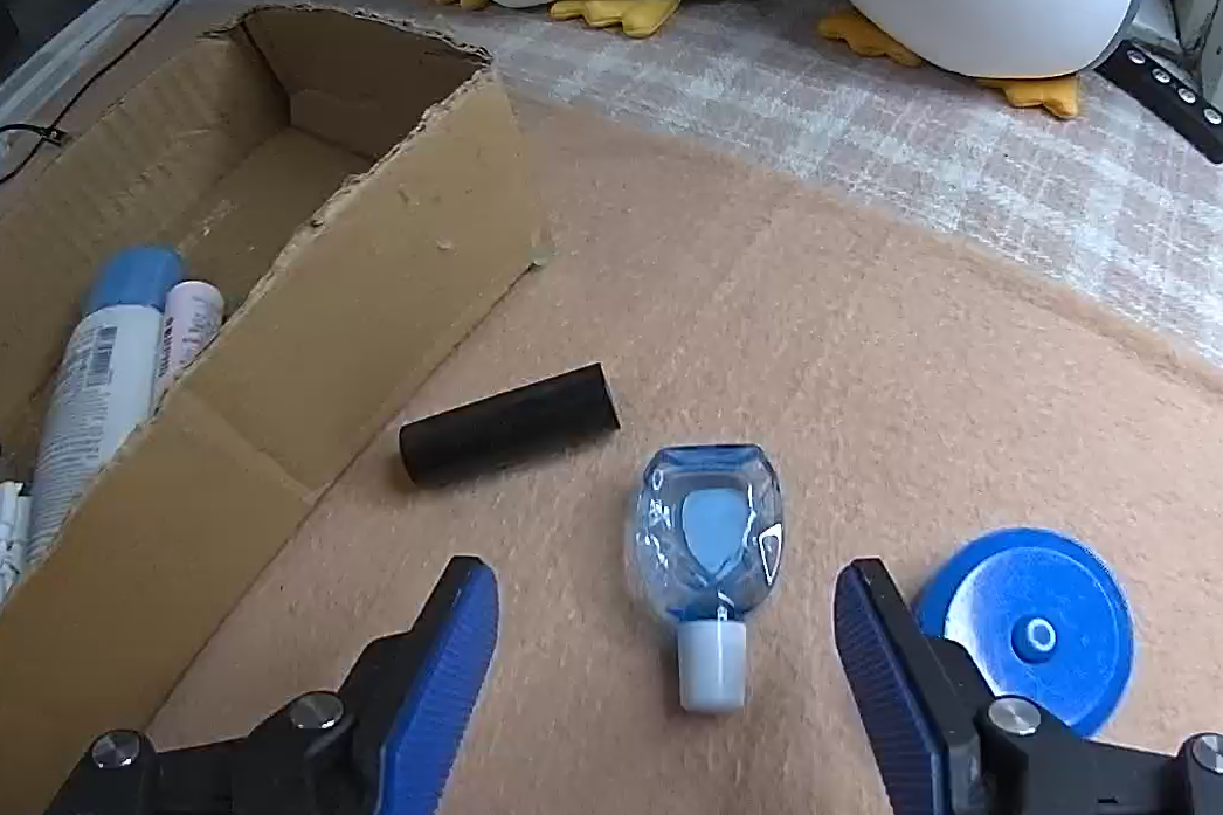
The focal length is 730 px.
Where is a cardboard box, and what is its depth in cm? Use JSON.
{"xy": [331, 166], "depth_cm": 23.9}
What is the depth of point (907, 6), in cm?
21.5
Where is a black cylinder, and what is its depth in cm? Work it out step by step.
Pixel: (468, 441)
Edges: (402, 463), (609, 395)
Apparent size = √((609 − 402)² + (463 − 395)²) = 218 px
True size ≈ 5.1 cm
Depth = focal length × true size / apparent size = 730 × 5.1 / 218 = 17.1 cm
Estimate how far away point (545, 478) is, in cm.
17.0
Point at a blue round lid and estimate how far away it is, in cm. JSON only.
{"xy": [1025, 599], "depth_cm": 12.8}
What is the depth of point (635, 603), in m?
0.152
